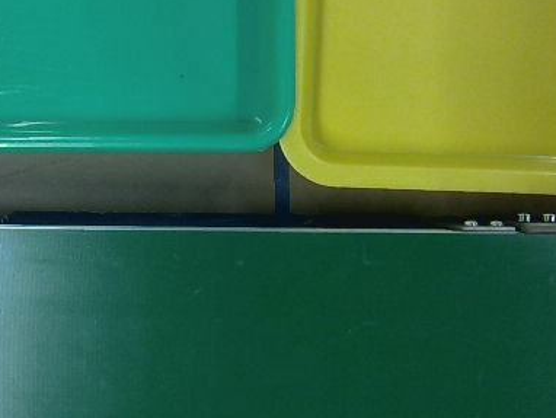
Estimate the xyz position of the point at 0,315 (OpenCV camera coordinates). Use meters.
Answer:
(-0.152, 0.058, 0.363)

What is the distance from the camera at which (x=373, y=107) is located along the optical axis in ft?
1.449

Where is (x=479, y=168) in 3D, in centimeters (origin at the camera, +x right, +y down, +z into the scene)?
(12.4, -2.5, 42.5)

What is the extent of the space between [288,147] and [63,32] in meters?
0.159

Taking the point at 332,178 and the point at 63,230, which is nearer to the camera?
the point at 63,230

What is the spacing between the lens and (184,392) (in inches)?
14.66

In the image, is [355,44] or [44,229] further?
[355,44]

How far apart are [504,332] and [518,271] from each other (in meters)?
0.035

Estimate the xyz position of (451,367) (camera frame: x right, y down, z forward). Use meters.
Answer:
(0.098, 0.089, 0.384)

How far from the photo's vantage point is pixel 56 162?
42.8 cm

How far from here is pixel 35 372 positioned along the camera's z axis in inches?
14.41

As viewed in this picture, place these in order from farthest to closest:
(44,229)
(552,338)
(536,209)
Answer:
(536,209), (552,338), (44,229)

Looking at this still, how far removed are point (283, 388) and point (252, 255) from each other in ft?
0.251

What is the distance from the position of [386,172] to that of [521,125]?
10.4cm

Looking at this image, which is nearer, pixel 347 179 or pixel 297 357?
pixel 297 357

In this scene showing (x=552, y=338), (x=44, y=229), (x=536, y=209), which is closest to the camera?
(x=44, y=229)

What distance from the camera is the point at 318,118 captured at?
43.8 centimetres

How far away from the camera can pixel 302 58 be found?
0.410 meters

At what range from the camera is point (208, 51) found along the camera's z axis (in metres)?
0.427

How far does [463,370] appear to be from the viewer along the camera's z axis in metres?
0.385

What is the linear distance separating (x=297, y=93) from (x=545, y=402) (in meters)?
0.228

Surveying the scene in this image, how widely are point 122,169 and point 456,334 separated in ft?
0.744

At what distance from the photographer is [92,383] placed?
0.368 m
